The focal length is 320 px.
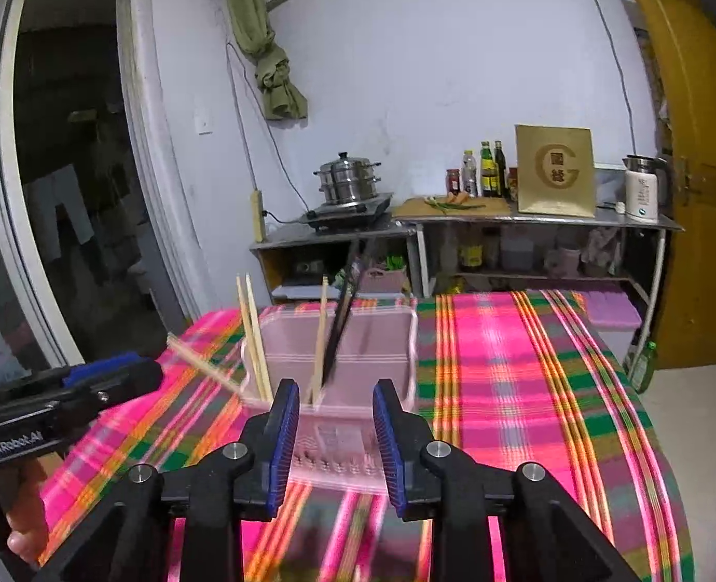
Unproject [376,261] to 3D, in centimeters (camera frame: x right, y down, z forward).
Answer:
(7.7, -12.0, 129.9)

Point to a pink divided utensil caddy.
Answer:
[379,355]

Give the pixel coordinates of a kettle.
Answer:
(642,190)

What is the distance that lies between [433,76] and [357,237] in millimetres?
896

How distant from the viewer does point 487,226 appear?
4.443 ft

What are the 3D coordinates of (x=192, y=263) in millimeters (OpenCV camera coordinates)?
(-657, -117, 1154)

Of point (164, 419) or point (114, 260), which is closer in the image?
point (164, 419)

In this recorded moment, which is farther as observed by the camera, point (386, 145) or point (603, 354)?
point (386, 145)

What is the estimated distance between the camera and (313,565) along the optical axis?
18.7 cm

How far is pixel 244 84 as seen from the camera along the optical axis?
49.58 inches

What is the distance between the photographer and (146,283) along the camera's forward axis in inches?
85.76

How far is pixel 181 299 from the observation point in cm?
129.2

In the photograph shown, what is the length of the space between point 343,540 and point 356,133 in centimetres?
163.5

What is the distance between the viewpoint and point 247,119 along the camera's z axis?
130.5cm

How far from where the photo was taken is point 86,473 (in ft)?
0.88

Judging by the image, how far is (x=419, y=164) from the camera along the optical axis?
4.790 ft

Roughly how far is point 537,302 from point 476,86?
1.21 m

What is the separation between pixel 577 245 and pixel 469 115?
0.78 meters

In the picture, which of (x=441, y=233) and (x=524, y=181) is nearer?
(x=524, y=181)
